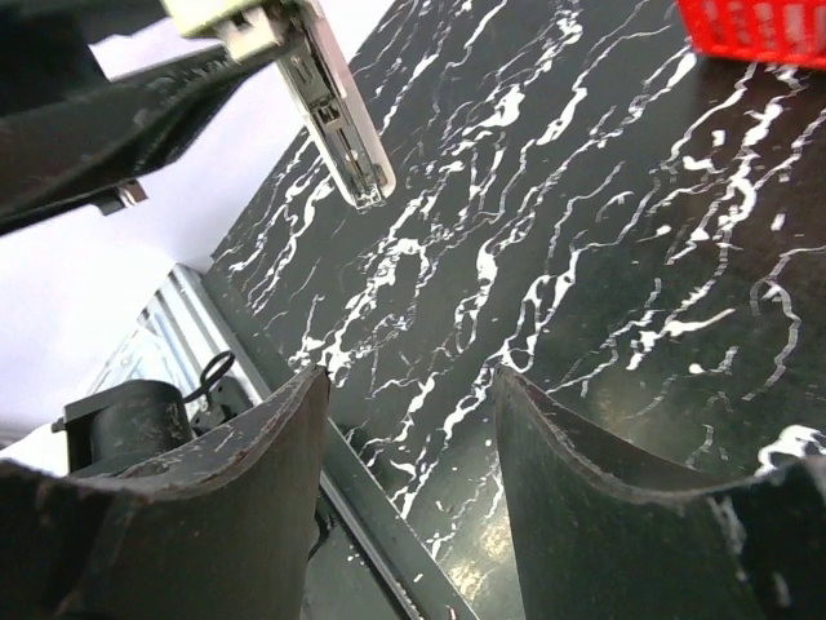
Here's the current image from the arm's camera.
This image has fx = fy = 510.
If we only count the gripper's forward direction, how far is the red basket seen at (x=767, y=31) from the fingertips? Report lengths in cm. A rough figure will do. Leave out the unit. 22
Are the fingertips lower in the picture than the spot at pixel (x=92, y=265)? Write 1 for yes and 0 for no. 1
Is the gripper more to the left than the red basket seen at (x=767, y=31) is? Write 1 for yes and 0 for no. 1
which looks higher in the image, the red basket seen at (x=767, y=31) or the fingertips the red basket seen at (x=767, y=31)
